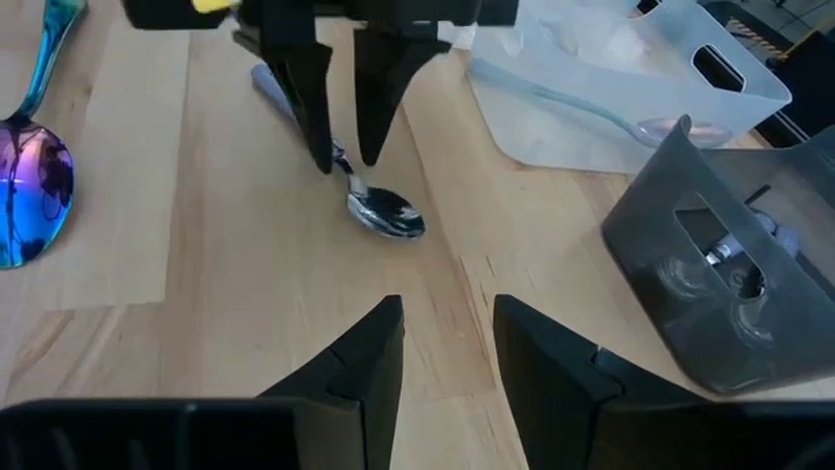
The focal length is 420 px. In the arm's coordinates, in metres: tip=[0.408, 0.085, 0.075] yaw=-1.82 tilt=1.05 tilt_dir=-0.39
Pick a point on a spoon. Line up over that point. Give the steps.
Spoon: at (35, 161)
Where the gripper would land: (388, 409)
Gap right in the picture: about -0.167 m
Gap up in the picture: about 0.089 m
Picture right, in the arm's axes = (cos(yaw), sin(yaw)) = (cos(-1.82), sin(-1.82)) = (-0.247, -0.969)
Picture up, in the arm's axes = (-sin(yaw), cos(yaw)) = (0.969, -0.247)
Move = gap right * picture right + gap up * picture up = -0.167 * (-0.247, -0.969) + 0.089 * (0.969, -0.247) = (0.127, 0.140) m
New position = tip + move = (0.408, 0.085) + (0.127, 0.140) = (0.535, 0.225) m
Length of the move = sqrt(0.127^2 + 0.140^2) = 0.189 m
Lined up already (within 0.02 m)? 0.189 >= 0.02, so no
